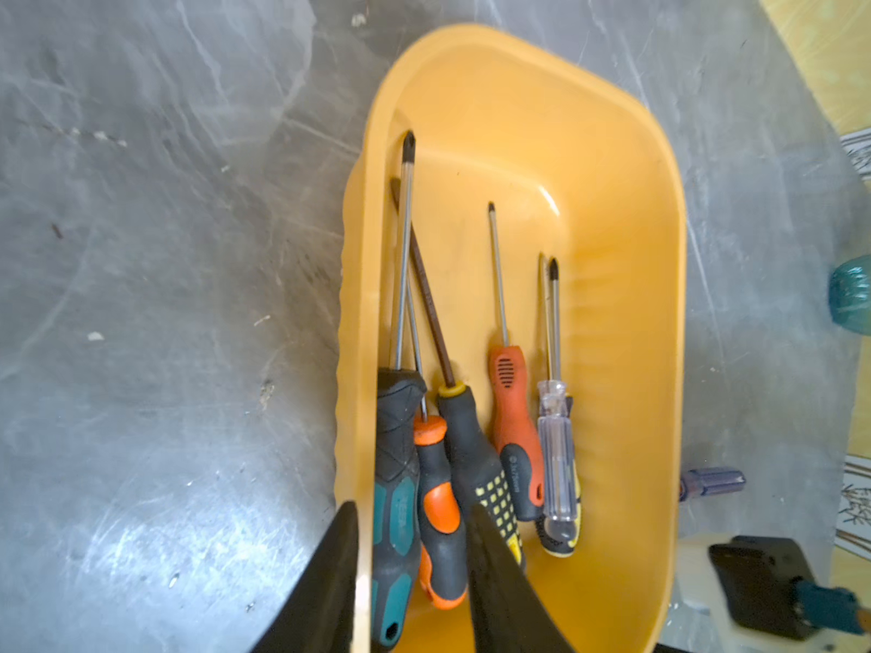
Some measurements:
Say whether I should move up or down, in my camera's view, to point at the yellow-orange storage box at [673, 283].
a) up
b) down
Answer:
a
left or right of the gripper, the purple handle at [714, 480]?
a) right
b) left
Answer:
a
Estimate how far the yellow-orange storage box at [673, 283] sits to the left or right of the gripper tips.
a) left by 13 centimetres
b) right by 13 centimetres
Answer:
b
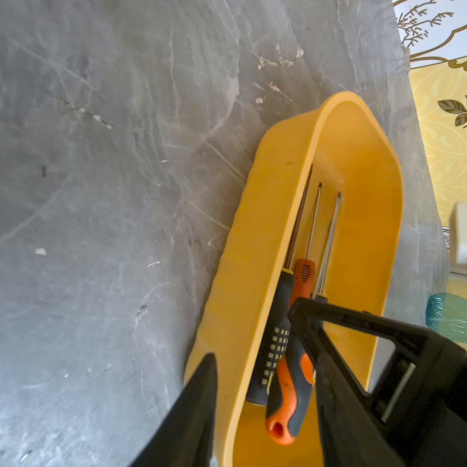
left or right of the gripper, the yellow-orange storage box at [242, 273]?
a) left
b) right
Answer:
a
